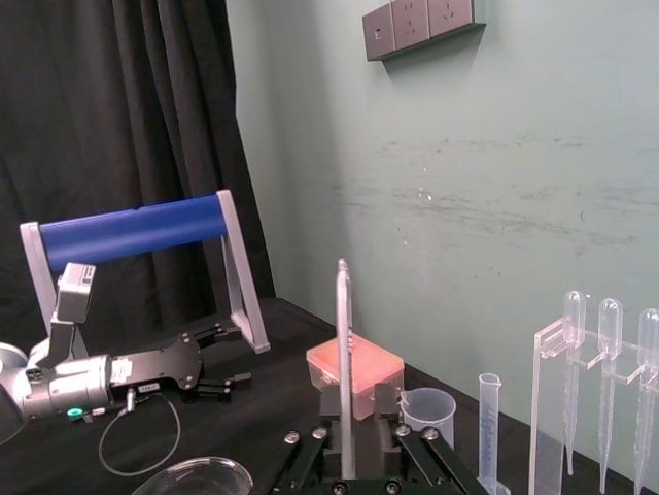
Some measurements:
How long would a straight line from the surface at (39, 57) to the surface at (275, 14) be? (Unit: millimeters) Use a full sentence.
The distance from the surface at (39, 57) to the surface at (275, 14) is 644 millimeters.
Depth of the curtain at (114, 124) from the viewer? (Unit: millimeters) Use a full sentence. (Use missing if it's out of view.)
The curtain at (114, 124) lies at roughly 1112 millimeters from the camera.
